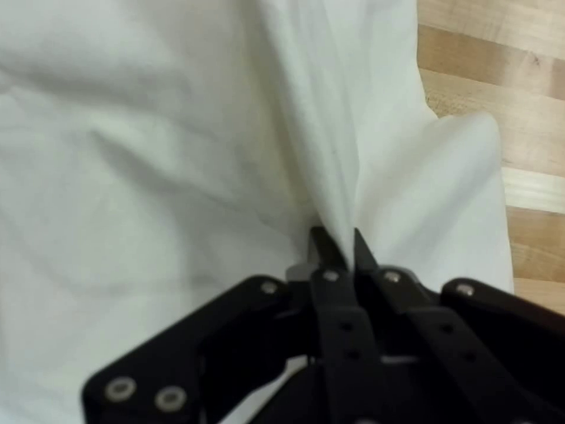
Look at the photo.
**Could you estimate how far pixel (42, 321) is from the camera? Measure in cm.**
24.1 cm

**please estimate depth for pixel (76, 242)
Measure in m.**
0.239 m

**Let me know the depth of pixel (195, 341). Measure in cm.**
9.6 cm

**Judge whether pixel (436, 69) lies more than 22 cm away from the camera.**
yes

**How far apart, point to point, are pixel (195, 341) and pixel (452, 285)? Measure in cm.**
7.4 cm

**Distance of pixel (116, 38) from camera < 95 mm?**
no

